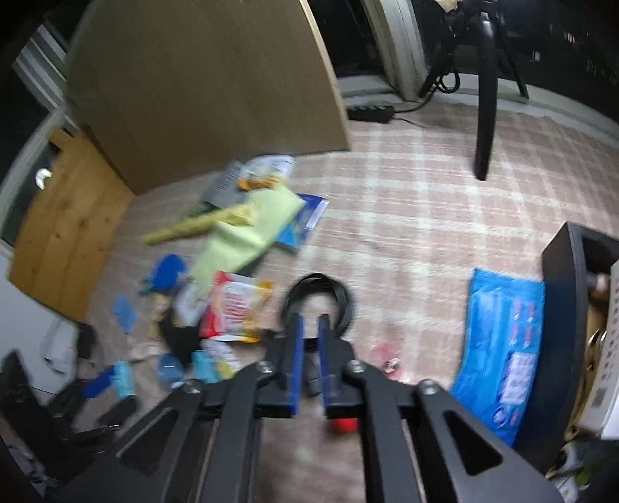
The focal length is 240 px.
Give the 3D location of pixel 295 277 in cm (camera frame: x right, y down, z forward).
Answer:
(-1.2, 1.6, 19.8)

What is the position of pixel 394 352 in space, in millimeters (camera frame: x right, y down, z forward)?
(56, 63, 143)

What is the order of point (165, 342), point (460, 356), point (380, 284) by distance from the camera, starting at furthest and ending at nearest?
1. point (165, 342)
2. point (380, 284)
3. point (460, 356)

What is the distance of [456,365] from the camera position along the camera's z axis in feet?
0.400

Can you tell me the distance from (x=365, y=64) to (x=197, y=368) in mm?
433

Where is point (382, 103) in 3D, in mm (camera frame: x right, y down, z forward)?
(97, -205, 257)

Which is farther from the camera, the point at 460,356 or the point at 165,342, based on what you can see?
the point at 165,342

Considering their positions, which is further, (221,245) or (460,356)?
(221,245)

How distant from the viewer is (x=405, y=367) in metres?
0.135

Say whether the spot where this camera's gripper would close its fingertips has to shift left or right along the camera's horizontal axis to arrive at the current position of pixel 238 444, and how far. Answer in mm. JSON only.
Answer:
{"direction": "left", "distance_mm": 18}

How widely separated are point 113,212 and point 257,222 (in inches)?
19.50

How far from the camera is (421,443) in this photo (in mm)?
49

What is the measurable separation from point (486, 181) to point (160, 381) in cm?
39.2

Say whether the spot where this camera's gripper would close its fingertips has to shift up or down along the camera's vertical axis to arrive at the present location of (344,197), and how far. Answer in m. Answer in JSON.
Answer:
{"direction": "up", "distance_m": 0.093}

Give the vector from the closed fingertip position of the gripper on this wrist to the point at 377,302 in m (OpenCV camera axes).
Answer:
(0.047, -0.005, 0.034)

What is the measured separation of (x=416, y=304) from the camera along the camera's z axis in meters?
0.151

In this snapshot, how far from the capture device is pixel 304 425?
14.0 centimetres

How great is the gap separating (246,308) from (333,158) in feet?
0.586

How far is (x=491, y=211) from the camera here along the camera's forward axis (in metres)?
0.153

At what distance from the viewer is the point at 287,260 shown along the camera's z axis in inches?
8.21

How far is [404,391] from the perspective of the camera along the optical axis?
6.8 centimetres

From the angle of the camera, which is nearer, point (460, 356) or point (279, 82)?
point (460, 356)

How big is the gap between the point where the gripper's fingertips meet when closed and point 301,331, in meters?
0.025

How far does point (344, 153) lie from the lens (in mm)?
242

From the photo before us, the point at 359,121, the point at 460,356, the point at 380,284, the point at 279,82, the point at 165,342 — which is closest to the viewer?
the point at 460,356

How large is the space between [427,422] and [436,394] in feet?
0.039

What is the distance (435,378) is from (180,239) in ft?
1.073
